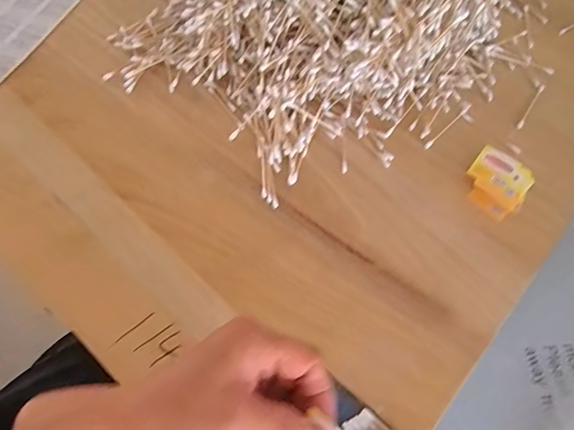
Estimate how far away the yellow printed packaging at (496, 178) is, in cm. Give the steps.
Edge pixels: (471, 163), (523, 202)
Physical size ≈ 6.4 cm
Size in the image = √((523 − 471)² + (202 − 163)²) = 65 px
Focal length ≈ 430 px
Depth = focal length × physical size / size in the image = 430 × 6.4 / 65 = 42.3 cm
